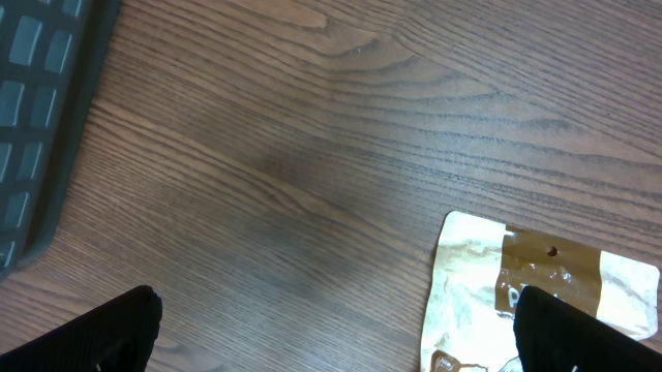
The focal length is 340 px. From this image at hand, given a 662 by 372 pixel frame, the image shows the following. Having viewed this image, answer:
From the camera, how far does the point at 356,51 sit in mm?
244

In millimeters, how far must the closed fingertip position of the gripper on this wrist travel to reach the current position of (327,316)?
183

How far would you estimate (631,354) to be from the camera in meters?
0.063

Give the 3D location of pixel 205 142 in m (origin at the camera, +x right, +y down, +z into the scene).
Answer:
(-0.098, -0.035, 0.260)

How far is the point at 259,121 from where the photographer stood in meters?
0.255

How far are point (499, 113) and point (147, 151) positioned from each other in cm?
26.9

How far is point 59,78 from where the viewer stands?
217 mm

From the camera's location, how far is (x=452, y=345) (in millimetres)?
254

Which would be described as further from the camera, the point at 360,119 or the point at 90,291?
the point at 90,291

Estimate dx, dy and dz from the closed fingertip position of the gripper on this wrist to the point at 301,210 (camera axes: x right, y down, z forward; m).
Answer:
(-0.022, -0.016, 0.163)

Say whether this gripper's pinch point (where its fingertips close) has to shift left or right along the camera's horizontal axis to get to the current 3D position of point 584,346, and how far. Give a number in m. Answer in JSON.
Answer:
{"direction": "right", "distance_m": 0.050}

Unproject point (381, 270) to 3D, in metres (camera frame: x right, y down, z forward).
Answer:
(0.038, 0.064, 0.258)

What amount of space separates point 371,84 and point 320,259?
13.8 centimetres

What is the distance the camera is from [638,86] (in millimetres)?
230

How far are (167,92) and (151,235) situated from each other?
11.5 centimetres

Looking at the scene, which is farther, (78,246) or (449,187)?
(78,246)

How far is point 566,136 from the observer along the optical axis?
0.778 feet

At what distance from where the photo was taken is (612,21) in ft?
0.746

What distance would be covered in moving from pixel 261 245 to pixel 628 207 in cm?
27.1

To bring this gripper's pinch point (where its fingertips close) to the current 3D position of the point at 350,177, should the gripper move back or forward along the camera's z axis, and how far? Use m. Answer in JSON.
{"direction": "forward", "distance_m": 0.158}

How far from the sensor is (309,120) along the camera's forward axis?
0.252 m

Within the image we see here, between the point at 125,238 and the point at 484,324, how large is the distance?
0.954ft

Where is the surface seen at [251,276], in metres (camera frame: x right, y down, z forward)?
(-0.064, 0.071, 0.267)

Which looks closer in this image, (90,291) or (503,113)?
(503,113)

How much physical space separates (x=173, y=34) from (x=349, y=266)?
22.3 centimetres
